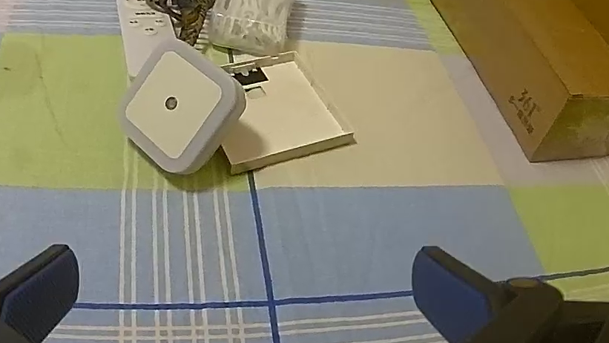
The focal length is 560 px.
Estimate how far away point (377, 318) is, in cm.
27.1
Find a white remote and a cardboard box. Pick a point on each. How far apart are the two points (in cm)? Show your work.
White remote: at (144, 28), depth ≈ 39.6 cm
Cardboard box: at (581, 72), depth ≈ 46.0 cm
Offset across the image ≈ 39.4 cm
Depth offset = 46.0 - 39.6 = 6.4 cm
Distance = √(offset across the image² + depth offset²) = √(39.4² + 6.4²) = 39.9 cm
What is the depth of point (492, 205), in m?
0.335
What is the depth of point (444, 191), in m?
0.339
